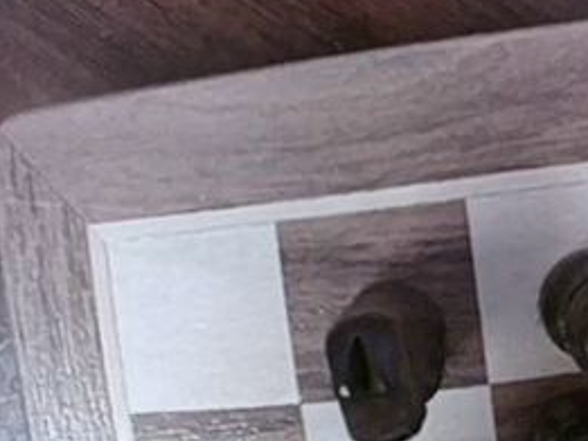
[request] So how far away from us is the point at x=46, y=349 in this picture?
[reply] 13.4 cm
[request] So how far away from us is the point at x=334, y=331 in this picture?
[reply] 8.7 cm
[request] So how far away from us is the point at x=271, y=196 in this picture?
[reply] 12.4 cm
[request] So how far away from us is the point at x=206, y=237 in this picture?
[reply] 12.6 cm
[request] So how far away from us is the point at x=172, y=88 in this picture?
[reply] 12.7 cm
